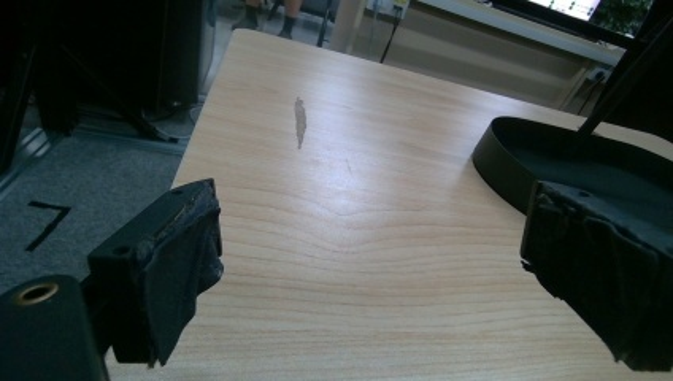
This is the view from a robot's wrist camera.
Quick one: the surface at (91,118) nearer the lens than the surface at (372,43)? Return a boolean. True
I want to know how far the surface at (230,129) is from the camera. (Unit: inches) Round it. Around 9 inches.
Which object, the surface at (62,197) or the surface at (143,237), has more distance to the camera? The surface at (62,197).
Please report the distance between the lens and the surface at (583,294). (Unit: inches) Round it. Around 3 inches.
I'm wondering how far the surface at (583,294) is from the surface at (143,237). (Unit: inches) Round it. Around 4 inches.
